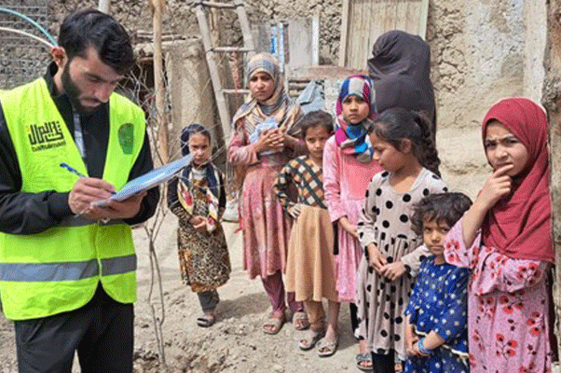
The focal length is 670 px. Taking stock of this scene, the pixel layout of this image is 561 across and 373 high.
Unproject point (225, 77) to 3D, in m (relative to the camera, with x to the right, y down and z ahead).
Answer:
(-0.66, -1.32, 8.20)

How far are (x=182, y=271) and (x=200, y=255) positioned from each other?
183 millimetres

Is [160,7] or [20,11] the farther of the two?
[20,11]

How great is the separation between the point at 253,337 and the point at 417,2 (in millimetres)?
4784

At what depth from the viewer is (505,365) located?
7.22ft

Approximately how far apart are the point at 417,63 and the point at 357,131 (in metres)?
0.85

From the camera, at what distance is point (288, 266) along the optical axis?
3.74 meters

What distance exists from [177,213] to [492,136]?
2282mm

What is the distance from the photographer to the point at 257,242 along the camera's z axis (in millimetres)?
3963

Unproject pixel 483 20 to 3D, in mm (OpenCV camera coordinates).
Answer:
(2117, -1728, 7047)

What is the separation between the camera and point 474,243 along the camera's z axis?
88.9 inches

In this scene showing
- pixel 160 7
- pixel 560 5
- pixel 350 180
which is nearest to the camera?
pixel 560 5

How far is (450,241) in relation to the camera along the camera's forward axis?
7.61ft

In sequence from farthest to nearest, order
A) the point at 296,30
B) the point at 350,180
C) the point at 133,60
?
the point at 296,30
the point at 350,180
the point at 133,60

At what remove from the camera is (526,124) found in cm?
206

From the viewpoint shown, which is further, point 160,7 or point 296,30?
point 296,30

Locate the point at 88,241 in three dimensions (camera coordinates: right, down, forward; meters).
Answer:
(-0.58, 0.17, 2.04)

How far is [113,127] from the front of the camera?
211cm

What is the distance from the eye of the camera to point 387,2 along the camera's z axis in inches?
297

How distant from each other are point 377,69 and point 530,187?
2.09 metres

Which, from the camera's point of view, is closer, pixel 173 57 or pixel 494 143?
pixel 494 143

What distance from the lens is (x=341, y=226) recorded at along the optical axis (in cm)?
339

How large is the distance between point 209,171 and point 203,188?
112 mm
